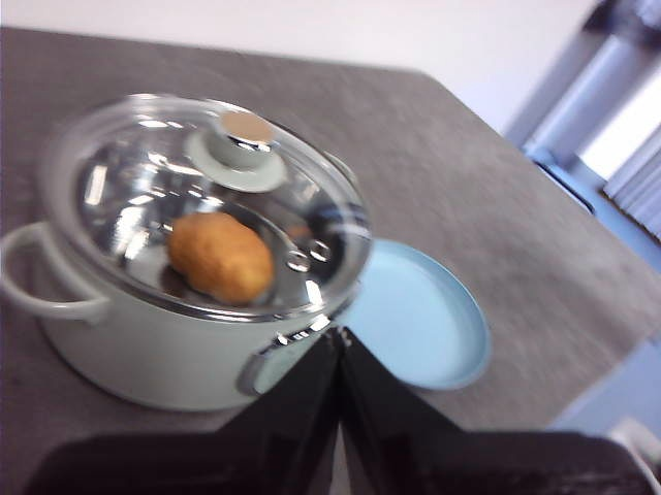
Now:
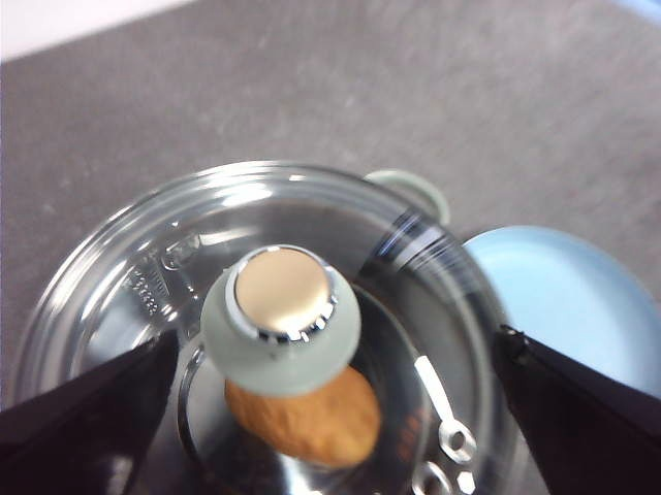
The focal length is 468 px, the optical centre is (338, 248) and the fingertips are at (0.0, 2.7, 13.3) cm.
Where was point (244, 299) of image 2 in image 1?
[224, 123]
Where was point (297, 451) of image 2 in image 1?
[210, 270]
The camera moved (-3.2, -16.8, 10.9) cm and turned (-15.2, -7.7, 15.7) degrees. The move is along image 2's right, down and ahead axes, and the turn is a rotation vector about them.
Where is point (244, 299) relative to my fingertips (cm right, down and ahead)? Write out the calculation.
Same point in image 1: (224, 123)
Lens distortion: small
Corrected for the turn = (224, 123) rotated by (15.2, 7.7, -15.7) degrees = (231, 15)
Parallax in y = 15 - 299 = -284 px
Pixels from centre = 15 - 248 = -233 px
Depth = (focal length × move down - pixels from centre × move ahead) / parallax = (468 × (-16.8) - (-233) × 10.9) / (-284) = (-7862.4 - (-2539.7)) / (-284) = -5322.7 / (-284) = 18.7 cm
Right of the camera = (x - centre x) × depth / focal length = (244 - 338) × 18.7 / 468 = -3.8 cm
Down from the camera = (y - centre y) × depth / focal length = (299 - 248) × 18.7 / 468 = 2.0 cm
Offset = (right, down, depth) - fingertips = (-3.8, 2.0, 18.7) - (0.0, 2.7, 13.3) = (-3.8, -0.7, 5.4) cm
Between the fingers? no
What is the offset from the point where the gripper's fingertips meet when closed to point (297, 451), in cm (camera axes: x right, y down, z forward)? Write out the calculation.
Same point in image 1: (210, 270)
Lens distortion: small
Corrected for the turn = (210, 270) rotated by (15.2, 7.7, -15.7) degrees = (267, 172)
Parallax in y = 172 - 451 = -279 px
Pixels from centre = 172 - 248 = -76 px
Depth = (focal length × move down - pixels from centre × move ahead) / parallax = (468 × (-16.8) - (-76) × 10.9) / (-279) = (-7862.4 - (-828.4)) / (-279) = -7034 / (-279) = 25.2 cm
Right of the camera = (x - centre x) × depth / focal length = (297 - 338) × 25.2 / 468 = -2.2 cm
Down from the camera = (y - centre y) × depth / focal length = (451 - 248) × 25.2 / 468 = 10.9 cm
Offset = (right, down, depth) - fingertips = (-2.2, 10.9, 25.2) - (0.0, 2.7, 13.3) = (-2.2, 8.2, 11.9) cm
Between the fingers? no
